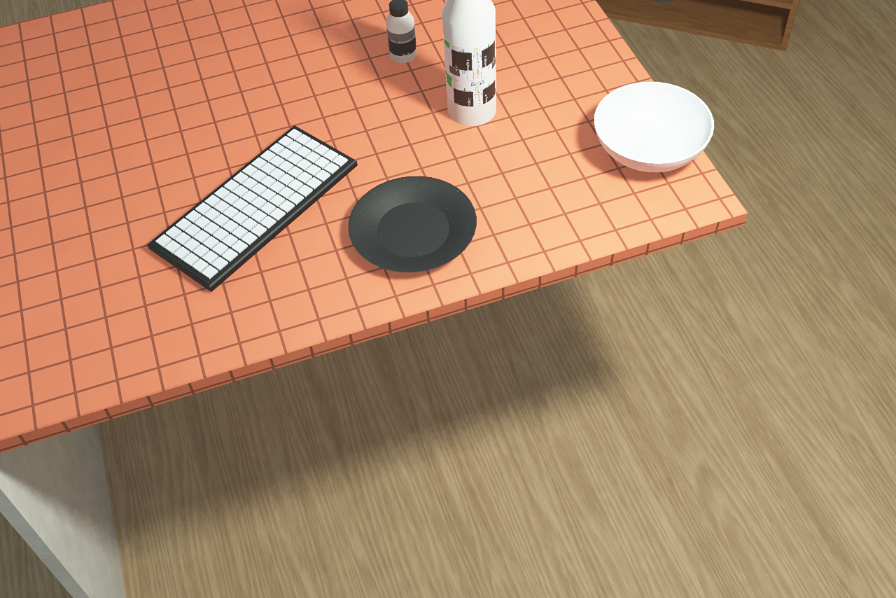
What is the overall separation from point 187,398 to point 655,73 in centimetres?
145.3

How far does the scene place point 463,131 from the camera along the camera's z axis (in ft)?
5.319

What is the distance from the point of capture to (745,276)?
2334 millimetres

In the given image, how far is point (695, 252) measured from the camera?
2.382 m

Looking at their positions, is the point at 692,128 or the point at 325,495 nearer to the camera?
the point at 692,128

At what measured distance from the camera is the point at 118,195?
5.157 ft

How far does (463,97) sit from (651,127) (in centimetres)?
28.8

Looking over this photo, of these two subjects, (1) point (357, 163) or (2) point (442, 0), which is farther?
(2) point (442, 0)

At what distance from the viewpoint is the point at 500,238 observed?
1.486 meters

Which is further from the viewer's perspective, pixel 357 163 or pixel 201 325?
pixel 357 163

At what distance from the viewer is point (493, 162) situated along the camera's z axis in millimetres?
1578

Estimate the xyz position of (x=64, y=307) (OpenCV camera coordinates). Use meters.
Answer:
(-0.525, 0.012, 1.446)

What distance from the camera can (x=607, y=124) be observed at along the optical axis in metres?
1.582

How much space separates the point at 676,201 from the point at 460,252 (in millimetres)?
325

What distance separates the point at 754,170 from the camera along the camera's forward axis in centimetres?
252.8

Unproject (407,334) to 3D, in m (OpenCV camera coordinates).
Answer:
(-0.087, 0.076, 2.280)

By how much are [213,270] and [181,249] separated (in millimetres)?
64
